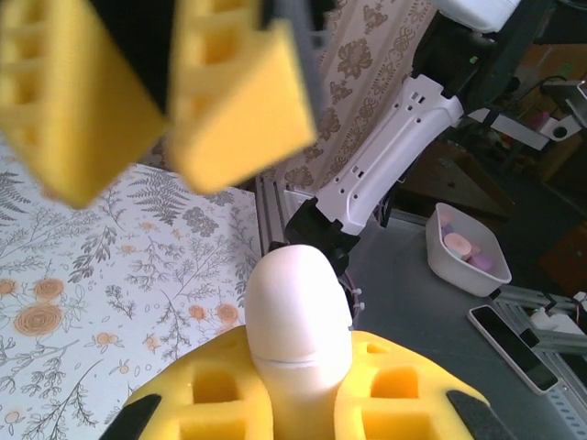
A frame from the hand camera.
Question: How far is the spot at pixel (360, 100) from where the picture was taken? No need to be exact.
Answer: 70 cm.

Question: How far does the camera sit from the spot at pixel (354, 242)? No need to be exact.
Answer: 44 cm.

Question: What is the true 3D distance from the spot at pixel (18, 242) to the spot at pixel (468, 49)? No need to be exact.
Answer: 55 cm.

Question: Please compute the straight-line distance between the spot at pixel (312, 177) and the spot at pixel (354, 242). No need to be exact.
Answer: 37 cm.

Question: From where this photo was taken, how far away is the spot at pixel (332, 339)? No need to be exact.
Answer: 7 cm.

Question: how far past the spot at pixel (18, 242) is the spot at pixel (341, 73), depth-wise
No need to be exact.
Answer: 24 cm.

